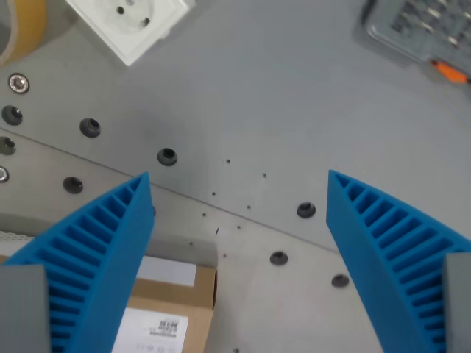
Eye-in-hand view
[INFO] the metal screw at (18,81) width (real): 0.7 inches.
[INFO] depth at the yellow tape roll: 12.6 inches.
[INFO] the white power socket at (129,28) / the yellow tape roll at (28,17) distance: 2.9 inches.
